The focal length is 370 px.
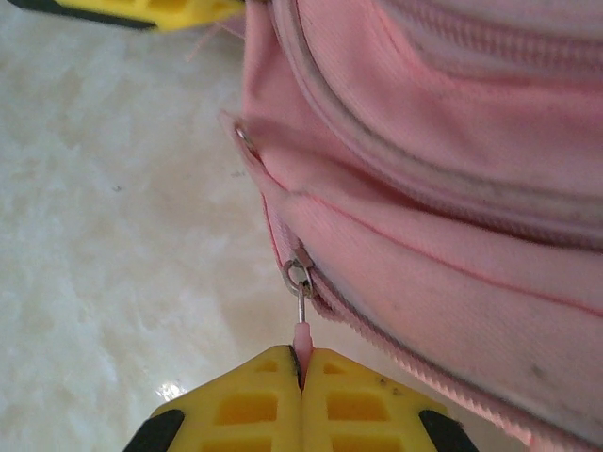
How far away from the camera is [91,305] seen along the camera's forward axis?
17.3 centimetres

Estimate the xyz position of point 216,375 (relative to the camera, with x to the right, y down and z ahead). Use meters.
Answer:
(-0.034, 0.058, 0.148)

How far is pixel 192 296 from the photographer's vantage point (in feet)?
0.531

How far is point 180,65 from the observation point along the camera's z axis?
21.1 centimetres

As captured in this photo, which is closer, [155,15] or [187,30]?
[155,15]

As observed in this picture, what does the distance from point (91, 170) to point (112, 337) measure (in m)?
0.094

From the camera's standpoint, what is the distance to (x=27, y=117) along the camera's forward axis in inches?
9.10

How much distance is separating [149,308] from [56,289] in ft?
0.185

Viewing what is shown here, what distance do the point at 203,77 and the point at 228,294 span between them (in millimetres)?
122

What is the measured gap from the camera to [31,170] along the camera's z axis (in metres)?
0.214

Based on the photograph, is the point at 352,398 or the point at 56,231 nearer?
the point at 352,398

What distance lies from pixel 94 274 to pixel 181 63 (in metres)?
0.126

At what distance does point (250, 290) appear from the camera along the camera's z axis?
0.156m

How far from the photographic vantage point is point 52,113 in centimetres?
22.6

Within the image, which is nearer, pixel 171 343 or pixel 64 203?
pixel 171 343

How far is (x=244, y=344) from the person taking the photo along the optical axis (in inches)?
5.86

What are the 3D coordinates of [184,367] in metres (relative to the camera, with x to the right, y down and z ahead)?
(-0.048, 0.057, 0.152)
